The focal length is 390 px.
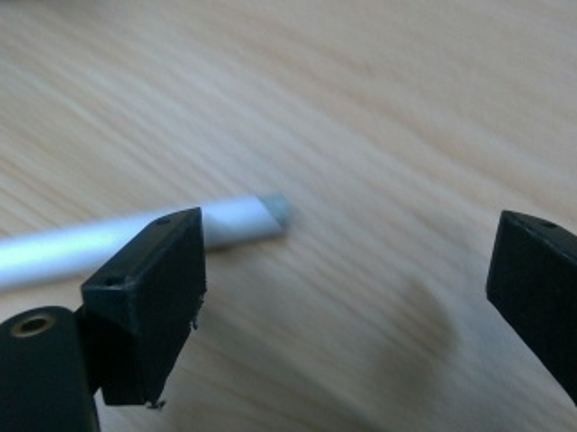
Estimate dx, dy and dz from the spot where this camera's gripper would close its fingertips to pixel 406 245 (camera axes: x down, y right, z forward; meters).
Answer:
(0.003, 0.022, 0.007)

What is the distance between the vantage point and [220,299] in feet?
0.360

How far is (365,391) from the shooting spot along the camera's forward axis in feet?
0.331

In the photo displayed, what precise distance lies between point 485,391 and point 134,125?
0.133 m

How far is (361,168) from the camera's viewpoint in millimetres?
130

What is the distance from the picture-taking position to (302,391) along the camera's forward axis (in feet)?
0.330

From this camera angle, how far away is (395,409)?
99 mm

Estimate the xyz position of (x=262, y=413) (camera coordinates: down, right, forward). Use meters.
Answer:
(0.049, -0.006, 0.098)

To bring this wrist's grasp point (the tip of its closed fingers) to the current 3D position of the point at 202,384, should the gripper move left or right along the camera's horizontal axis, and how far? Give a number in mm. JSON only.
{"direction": "left", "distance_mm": 36}

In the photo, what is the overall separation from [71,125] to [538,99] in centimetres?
17.1

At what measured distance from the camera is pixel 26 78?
0.139 metres

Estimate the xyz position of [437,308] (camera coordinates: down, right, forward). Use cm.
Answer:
(2.7, 4.3, 11.1)

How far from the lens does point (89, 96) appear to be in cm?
13.7

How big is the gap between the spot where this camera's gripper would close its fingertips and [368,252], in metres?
0.012

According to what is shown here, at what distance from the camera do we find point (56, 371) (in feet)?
0.175

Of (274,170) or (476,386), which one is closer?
(476,386)

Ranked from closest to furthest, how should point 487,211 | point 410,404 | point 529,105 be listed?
point 410,404, point 487,211, point 529,105

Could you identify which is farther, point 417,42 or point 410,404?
point 417,42

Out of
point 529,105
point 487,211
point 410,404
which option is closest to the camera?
point 410,404

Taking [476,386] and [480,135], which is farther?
[480,135]

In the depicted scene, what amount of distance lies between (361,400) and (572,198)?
10.0 cm

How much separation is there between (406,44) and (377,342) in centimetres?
11.9

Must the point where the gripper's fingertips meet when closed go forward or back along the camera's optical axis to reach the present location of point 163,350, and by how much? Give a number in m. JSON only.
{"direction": "back", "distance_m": 0.038}

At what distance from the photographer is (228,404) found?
9.8 centimetres

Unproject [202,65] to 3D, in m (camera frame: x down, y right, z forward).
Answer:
(-0.055, -0.031, 0.145)

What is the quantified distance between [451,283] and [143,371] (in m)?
0.087

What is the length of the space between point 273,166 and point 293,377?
0.064 meters
